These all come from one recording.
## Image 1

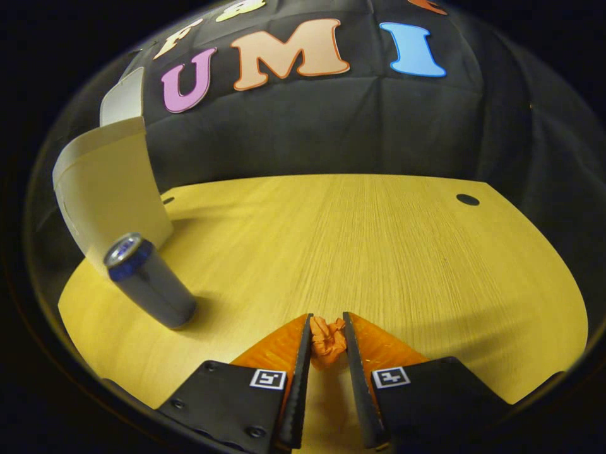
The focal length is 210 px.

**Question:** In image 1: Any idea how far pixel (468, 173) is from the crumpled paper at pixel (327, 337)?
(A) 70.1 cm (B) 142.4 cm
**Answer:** A

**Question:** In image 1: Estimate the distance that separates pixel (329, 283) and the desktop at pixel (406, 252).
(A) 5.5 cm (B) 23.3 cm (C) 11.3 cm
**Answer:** C

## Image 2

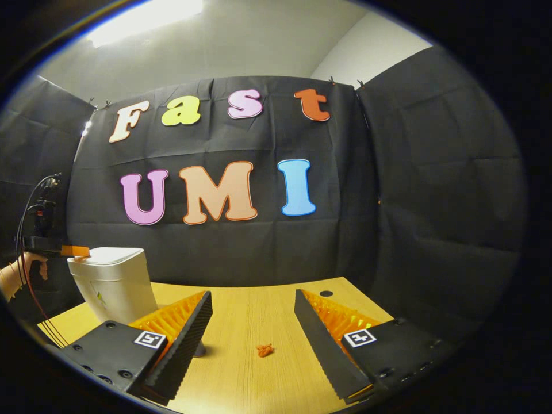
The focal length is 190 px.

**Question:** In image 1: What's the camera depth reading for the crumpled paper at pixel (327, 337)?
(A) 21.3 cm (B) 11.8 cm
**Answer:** B

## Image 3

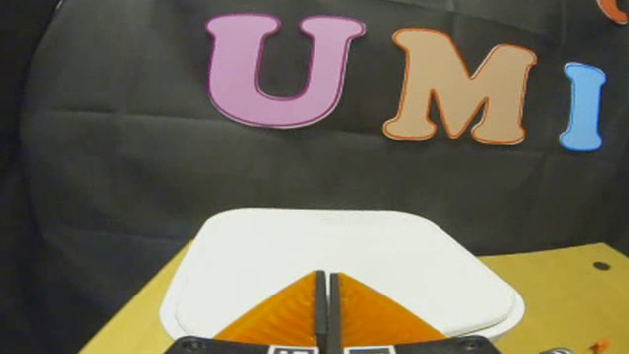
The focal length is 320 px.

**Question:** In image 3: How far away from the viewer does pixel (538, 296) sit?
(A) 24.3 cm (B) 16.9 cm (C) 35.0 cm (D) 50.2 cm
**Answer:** D

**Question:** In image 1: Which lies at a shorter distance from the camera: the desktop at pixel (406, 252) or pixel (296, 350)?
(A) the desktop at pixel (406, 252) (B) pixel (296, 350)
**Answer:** B

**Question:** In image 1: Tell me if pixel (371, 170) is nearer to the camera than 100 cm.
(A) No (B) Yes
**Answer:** B

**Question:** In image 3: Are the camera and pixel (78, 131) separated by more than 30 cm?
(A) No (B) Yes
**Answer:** B

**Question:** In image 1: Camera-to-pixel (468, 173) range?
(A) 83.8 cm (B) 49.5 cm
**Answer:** B

